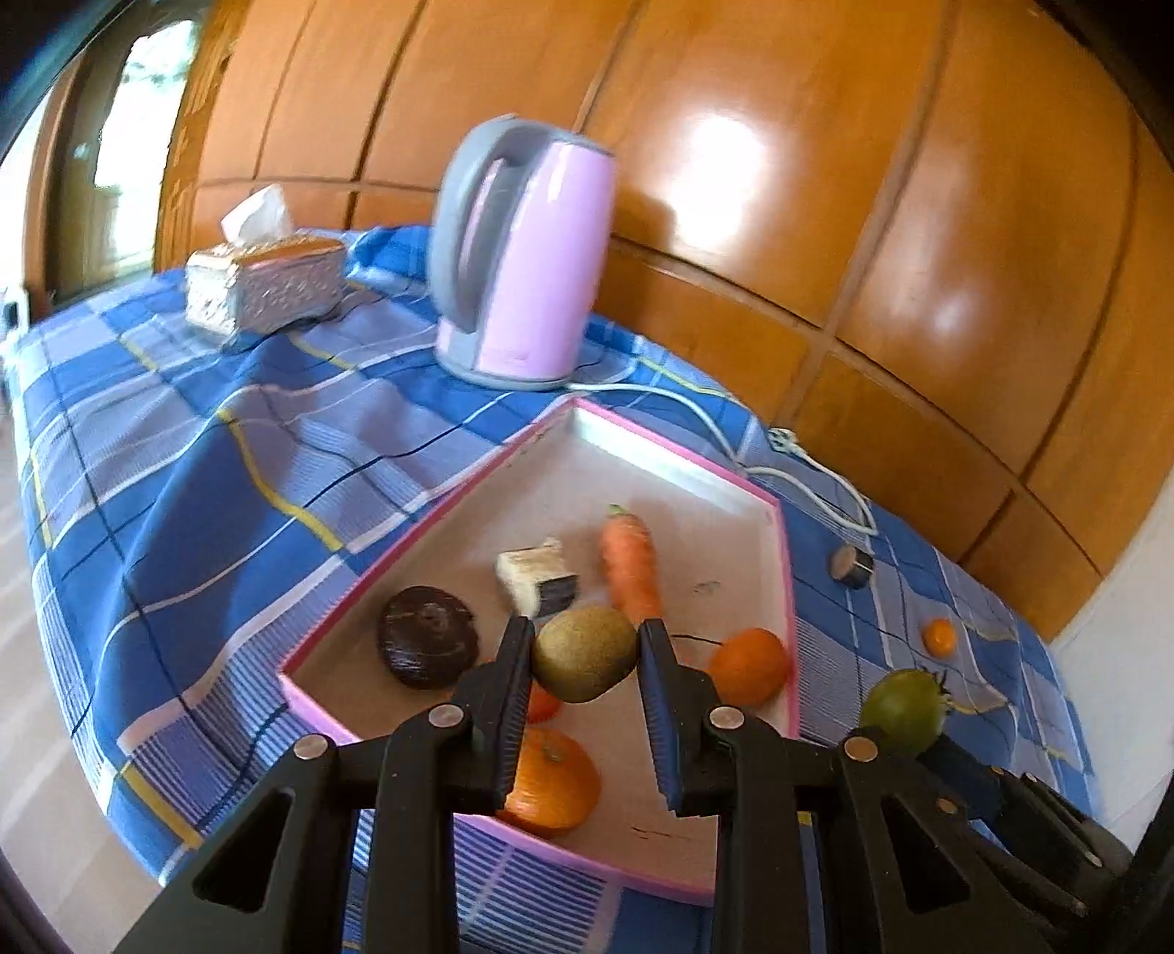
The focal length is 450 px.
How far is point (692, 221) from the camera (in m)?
0.449
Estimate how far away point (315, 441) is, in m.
0.249
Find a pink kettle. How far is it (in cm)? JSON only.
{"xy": [527, 194], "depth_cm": 28.8}
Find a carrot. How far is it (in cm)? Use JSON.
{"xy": [625, 541], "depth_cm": 23.0}
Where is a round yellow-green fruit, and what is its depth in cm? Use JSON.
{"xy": [588, 647], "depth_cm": 10.4}
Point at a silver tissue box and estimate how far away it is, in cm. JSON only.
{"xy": [263, 286], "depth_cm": 31.0}
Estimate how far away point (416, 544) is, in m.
0.186
